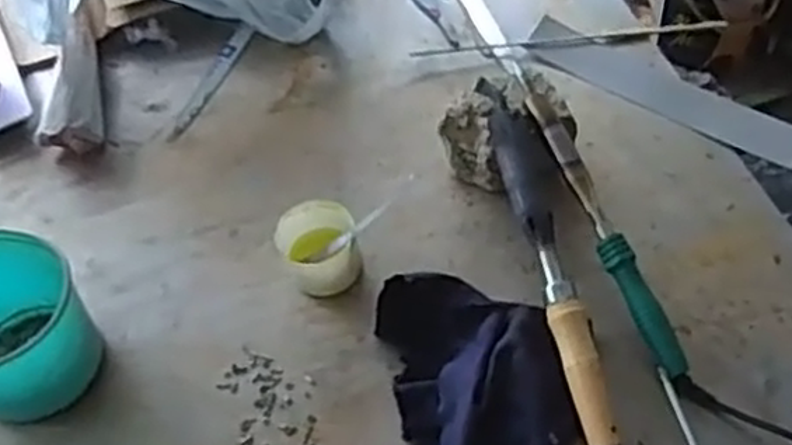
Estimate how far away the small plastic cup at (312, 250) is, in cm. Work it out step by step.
Endpoints: (318, 200), (318, 298)
Actual size: about 8.4 cm
Size in the image = 298 - 200 = 98 px
Focal length: about 930 px
Distance = focal length * actual size / size in the image = 930 * 8.4 / 98 = 79.7 cm
